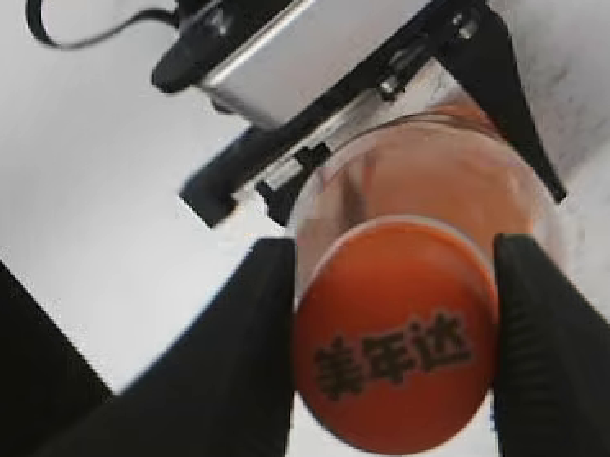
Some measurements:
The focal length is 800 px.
Distance from the fingertips to the cap: 2 centimetres.
